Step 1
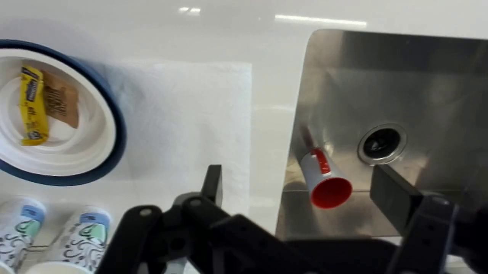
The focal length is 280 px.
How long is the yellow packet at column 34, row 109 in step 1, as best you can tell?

9.5 centimetres

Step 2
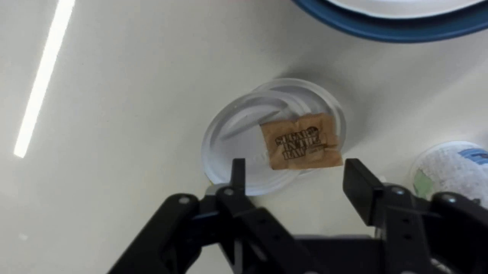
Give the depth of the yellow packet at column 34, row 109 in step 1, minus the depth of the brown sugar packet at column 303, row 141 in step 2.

9.9 centimetres

